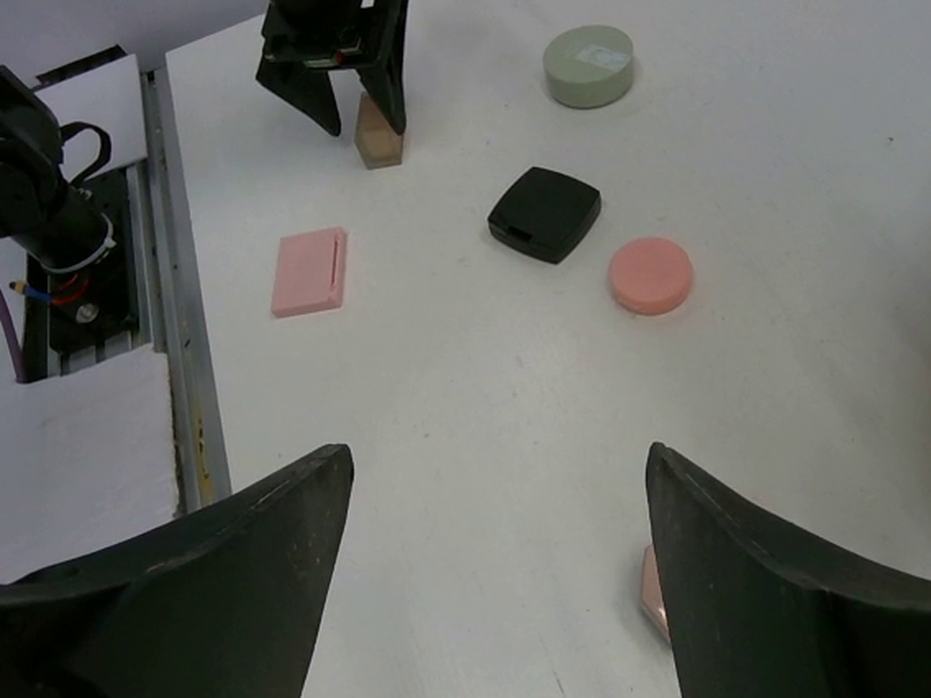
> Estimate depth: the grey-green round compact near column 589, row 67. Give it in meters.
0.523
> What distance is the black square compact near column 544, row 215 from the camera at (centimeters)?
46.6
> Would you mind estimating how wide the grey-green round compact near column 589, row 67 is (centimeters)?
7.5
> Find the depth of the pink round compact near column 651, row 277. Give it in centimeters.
42.9
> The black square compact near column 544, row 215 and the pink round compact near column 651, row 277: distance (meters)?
0.094
